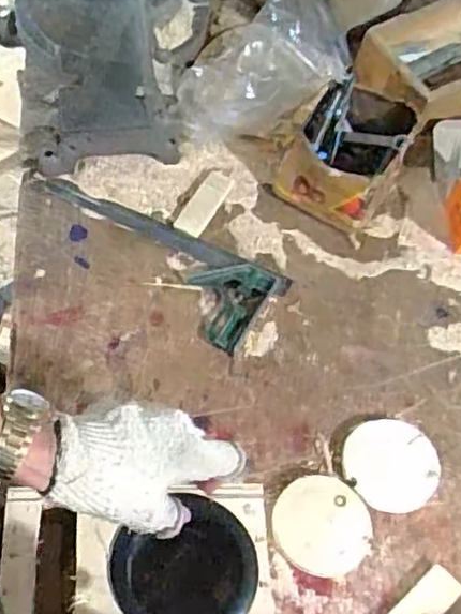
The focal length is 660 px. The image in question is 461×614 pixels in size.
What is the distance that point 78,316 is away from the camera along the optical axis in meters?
0.66

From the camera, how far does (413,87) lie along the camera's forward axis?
0.75m

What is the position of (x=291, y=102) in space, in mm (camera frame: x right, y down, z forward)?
(63, -224, 764)

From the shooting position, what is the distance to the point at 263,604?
0.46 metres

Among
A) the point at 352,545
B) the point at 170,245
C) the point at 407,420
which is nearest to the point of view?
the point at 352,545

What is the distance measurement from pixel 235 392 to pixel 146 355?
0.306ft

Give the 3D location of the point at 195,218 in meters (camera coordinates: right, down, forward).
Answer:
(-0.040, -0.094, 0.720)

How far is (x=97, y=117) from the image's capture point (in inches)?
28.63

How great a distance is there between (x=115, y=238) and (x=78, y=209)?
5.7 centimetres

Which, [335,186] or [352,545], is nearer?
[352,545]

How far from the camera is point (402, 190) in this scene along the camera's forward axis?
76.1 centimetres

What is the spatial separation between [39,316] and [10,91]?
1.21m

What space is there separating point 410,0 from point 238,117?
319 mm

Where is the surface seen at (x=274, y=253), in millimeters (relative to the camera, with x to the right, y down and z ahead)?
(44, -54, 707)

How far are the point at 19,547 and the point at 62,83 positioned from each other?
53.6 centimetres

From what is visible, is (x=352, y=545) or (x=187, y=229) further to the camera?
(x=187, y=229)

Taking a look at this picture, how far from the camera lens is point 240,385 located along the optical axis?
0.63 m

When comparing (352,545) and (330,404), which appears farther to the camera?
(330,404)

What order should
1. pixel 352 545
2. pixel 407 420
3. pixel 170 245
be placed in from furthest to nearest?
1. pixel 170 245
2. pixel 407 420
3. pixel 352 545

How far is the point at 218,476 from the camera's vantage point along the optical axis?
1.478 ft

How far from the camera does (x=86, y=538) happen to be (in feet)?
1.54

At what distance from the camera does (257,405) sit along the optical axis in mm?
625

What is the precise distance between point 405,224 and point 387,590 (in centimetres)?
36.6
